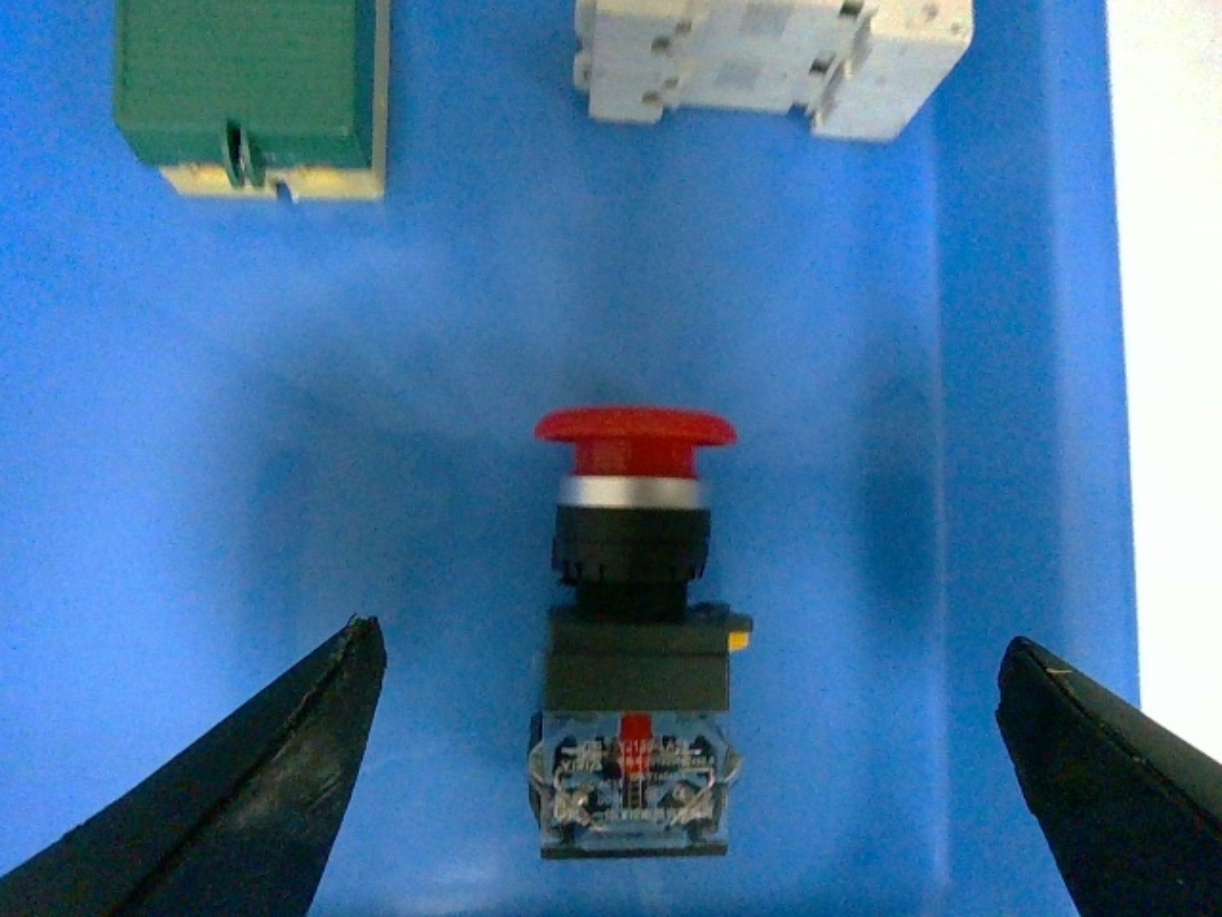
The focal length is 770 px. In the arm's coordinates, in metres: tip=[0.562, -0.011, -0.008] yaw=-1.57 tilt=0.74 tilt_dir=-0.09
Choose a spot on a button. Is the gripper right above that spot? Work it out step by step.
Button: at (632, 640)
Where the gripper would land: (647, 630)
Error right in the image: about -0.002 m
Error up in the image: about -0.001 m
Image right, in the arm's axes = (cos(yaw), sin(yaw)) = (cos(-1.57), sin(-1.57)) = (0.001, -1.000)
Image up, in the arm's axes = (-sin(yaw), cos(yaw)) = (1.000, 0.001)
Move = error right * image right + error up * image up = -0.002 * (0.001, -1.000) + (-0.001) * (1.000, 0.001) = (-0.001, 0.002) m
Target = tip + move = (0.562, -0.011) + (-0.001, 0.002) = (0.561, -0.009) m
Length of the move = sqrt((-0.001)^2 + 0.002^2) = 0.002 m
Lined up (within 0.02 m)? 0.002 < 0.02, so yes
